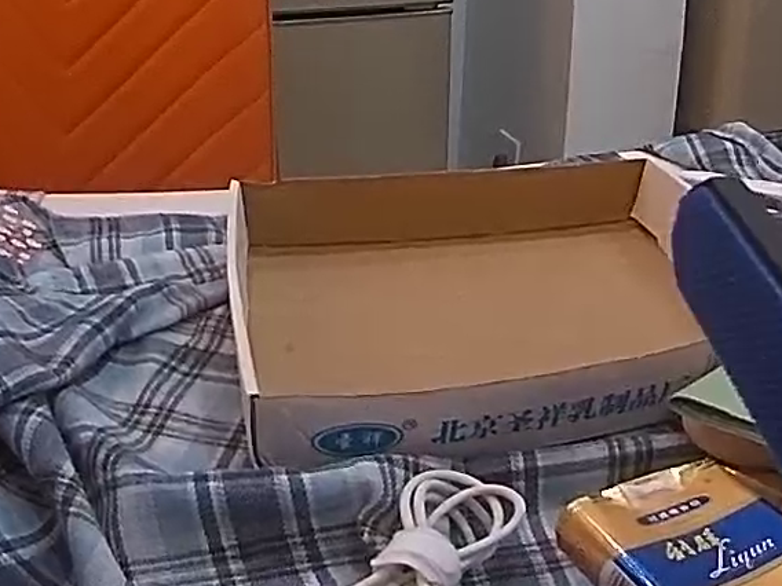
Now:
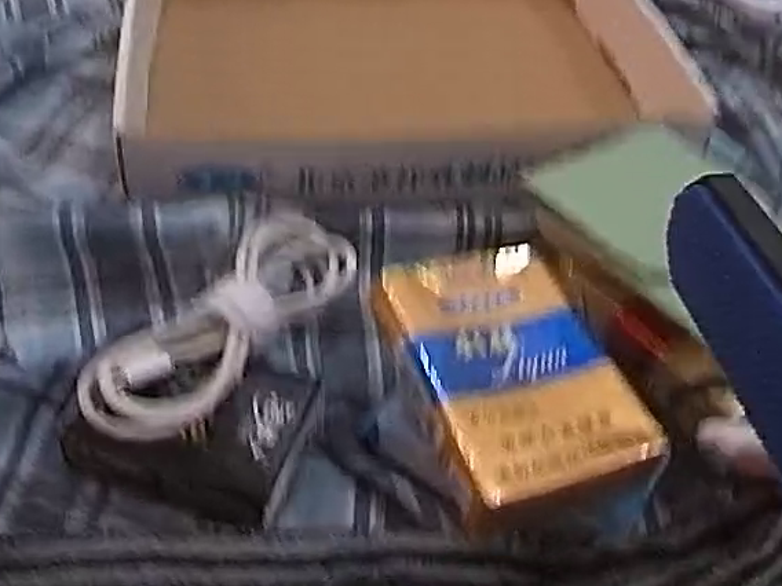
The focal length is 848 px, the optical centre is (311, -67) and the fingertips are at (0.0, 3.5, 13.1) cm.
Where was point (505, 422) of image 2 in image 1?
out of view
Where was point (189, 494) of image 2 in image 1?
out of view
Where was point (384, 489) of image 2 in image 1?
out of view
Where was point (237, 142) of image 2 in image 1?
[375, 396]
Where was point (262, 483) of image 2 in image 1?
out of view
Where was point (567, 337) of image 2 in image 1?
[768, 525]
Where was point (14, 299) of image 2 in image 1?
[147, 574]
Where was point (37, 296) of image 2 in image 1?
[172, 570]
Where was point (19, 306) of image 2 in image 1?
[154, 581]
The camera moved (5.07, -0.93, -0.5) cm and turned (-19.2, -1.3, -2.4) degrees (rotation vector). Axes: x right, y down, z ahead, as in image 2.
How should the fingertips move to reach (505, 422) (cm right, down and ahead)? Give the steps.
Match in image 1: out of view, so can't triangulate
Depth by eye ≈ 18.2 cm
Right of the camera ≈ 4.9 cm
Down from the camera ≈ 12.2 cm
From the fingertips = (right, down, depth) - fingertips = (4.9, 12.2, 18.2) - (0.0, 3.5, 13.1) = (4.9, 8.7, 5.1) cm
Would closing now pinch that exact spot? no
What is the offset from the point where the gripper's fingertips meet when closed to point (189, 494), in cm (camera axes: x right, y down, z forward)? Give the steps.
Match in image 1: out of view, so can't triangulate
Depth by eye ≈ 18.9 cm
Right of the camera ≈ -3.3 cm
Down from the camera ≈ 15.0 cm
From the fingertips = (right, down, depth) - fingertips = (-3.3, 15.0, 18.9) - (0.0, 3.5, 13.1) = (-3.3, 11.5, 5.8) cm
Would closing now pinch that exact spot? no
